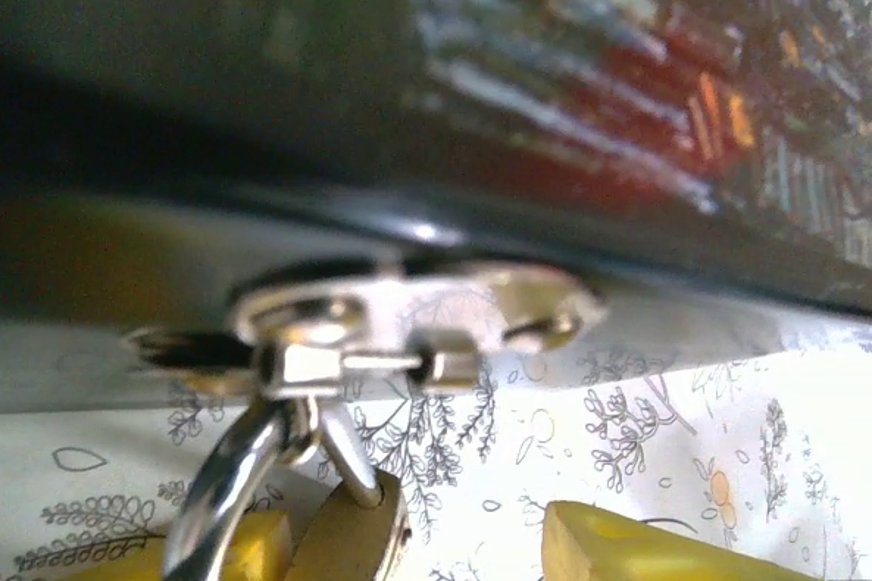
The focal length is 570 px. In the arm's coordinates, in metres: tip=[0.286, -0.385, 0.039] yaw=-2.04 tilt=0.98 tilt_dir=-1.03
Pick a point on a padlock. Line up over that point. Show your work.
Padlock: pixel (331, 556)
Where the gripper would land: (417, 534)
Gap right in the image ≈ -0.013 m
Gap up in the image ≈ -0.003 m
Image right, in the arm's axes = (cos(yaw), sin(yaw)) = (cos(-2.04), sin(-2.04)) = (-0.452, -0.892)
Image up, in the arm's axes = (-sin(yaw), cos(yaw)) = (0.892, -0.452)
Move = gap right × image right + gap up × image up = -0.013 × (-0.452, -0.892) + (-0.003) × (0.892, -0.452) = (0.003, 0.013) m
Goal = tip + move = (0.286, -0.385) + (0.003, 0.013) = (0.289, -0.372) m
Length of the move = √(0.003² + 0.013²) = 0.013 m
Already lined up (within 0.02 m)? 0.013 < 0.02, so yes
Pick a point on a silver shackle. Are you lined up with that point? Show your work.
Silver shackle: pixel (218, 515)
Where the gripper would land: (417, 534)
Gap right in the image ≈ -0.042 m
Gap up in the image ≈ 0.002 m
Image right, in the arm's axes = (cos(yaw), sin(yaw)) = (cos(-2.04), sin(-2.04)) = (-0.452, -0.892)
Image up, in the arm's axes = (-sin(yaw), cos(yaw)) = (0.892, -0.452)
Move = gap right × image right + gap up × image up = -0.042 × (-0.452, -0.892) + 0.002 × (0.892, -0.452) = (0.021, 0.037) m
Goal = tip + move = (0.286, -0.385) + (0.021, 0.037) = (0.307, -0.348) m
Length of the move = √(0.021² + 0.037²) = 0.043 m
Lined up (within 0.02 m)? 0.043 ≥ 0.02, so no
